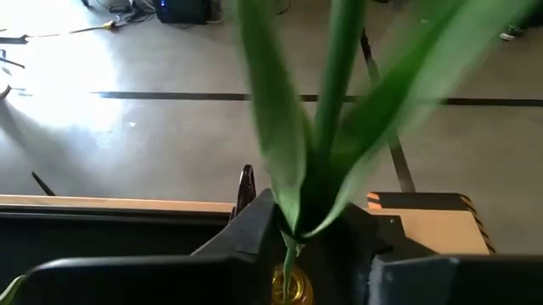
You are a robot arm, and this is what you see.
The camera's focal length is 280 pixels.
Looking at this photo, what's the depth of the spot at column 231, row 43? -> 2.44 m
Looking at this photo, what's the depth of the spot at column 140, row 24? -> 2.64 m
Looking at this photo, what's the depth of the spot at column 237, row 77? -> 2.10 m
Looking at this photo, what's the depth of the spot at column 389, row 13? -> 2.85 m
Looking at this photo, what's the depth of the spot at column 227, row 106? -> 1.88 m
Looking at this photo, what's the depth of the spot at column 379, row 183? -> 1.49 m
